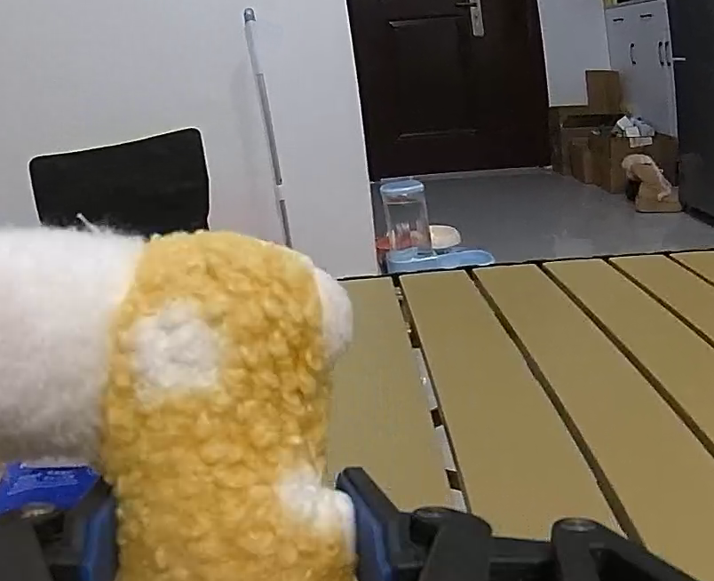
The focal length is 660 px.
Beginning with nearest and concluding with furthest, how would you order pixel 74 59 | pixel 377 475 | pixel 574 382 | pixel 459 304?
pixel 377 475, pixel 574 382, pixel 459 304, pixel 74 59

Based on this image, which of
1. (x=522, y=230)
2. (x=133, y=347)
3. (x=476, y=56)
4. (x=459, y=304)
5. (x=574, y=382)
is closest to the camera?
(x=133, y=347)

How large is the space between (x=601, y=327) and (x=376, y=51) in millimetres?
3662

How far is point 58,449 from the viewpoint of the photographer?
0.367 feet

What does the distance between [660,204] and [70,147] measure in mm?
2448

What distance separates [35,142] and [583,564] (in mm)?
1849

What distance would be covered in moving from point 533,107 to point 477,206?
1.130 m

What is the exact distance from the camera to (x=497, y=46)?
3.783 meters

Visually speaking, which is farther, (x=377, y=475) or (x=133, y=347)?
(x=377, y=475)

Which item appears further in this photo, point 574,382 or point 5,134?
point 5,134

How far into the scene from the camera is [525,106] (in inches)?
152.85

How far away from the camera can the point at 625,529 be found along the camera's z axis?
0.722ft

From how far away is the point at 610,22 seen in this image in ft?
11.998

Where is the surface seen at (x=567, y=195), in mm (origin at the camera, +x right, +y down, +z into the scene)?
(1101, -489, 3284)

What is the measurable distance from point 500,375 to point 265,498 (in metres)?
0.261

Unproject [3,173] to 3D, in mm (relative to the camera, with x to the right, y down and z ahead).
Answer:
(-980, -344, 1650)

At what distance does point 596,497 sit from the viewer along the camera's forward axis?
241 millimetres

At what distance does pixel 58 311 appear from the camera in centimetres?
11.1

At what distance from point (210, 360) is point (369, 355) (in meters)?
0.281

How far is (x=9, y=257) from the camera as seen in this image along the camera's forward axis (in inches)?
4.42

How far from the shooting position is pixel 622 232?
8.513ft

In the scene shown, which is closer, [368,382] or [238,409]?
[238,409]

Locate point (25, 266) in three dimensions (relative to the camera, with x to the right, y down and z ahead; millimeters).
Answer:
(-61, -5, 112)
